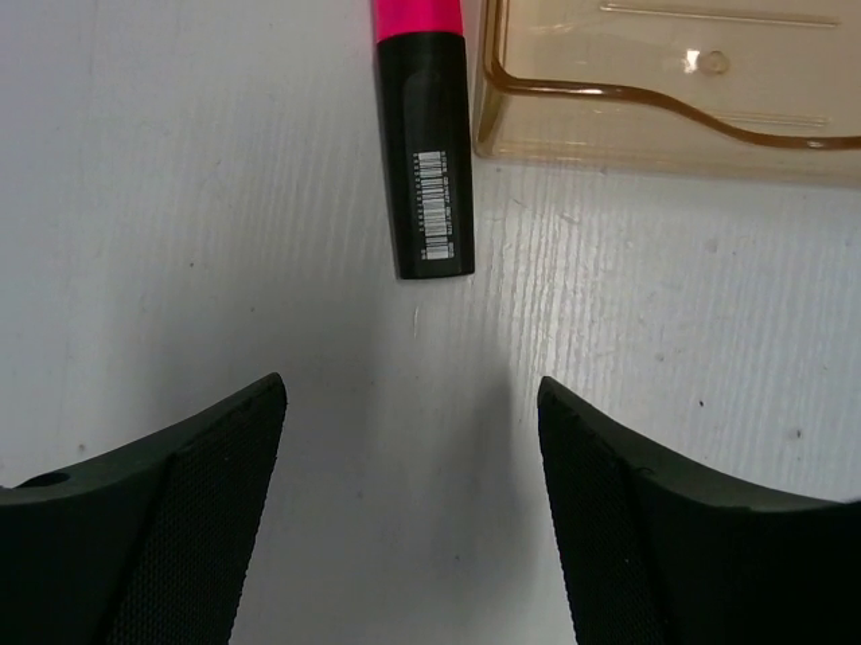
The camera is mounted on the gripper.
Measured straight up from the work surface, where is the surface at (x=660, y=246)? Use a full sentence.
Measured up from the work surface, the surface at (x=660, y=246) is at 0.0 centimeters.
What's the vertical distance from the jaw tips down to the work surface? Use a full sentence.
The fingertips are 2.5 centimeters off the work surface.
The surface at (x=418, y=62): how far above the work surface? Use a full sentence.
Relative to the work surface, the height of the surface at (x=418, y=62) is 1.6 centimeters.
